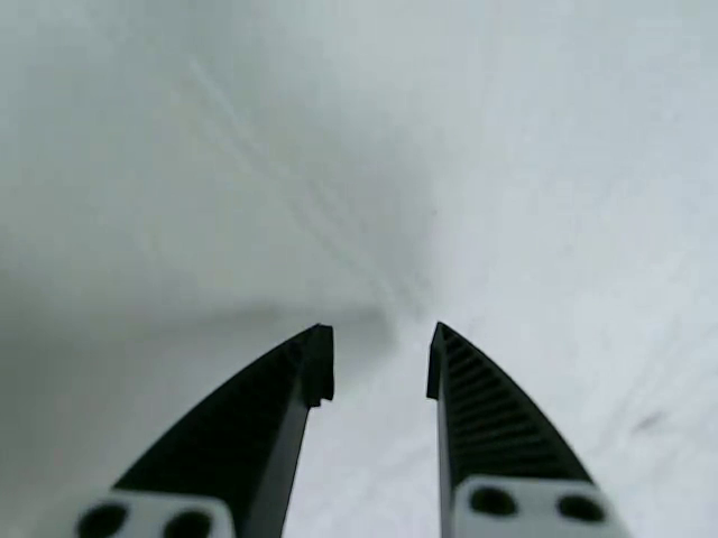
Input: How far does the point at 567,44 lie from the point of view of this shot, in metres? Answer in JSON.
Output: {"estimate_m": 0.151}
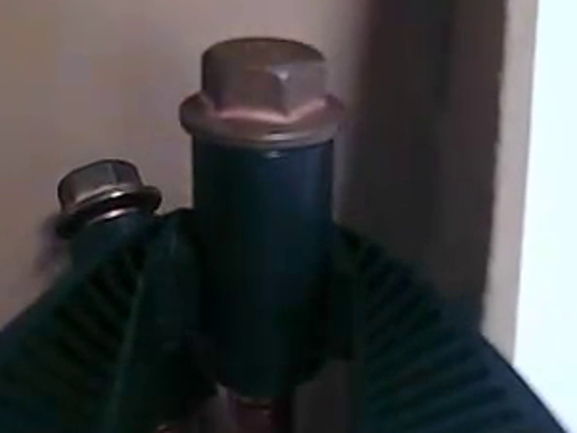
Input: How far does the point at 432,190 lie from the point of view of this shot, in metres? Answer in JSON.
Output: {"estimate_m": 0.177}
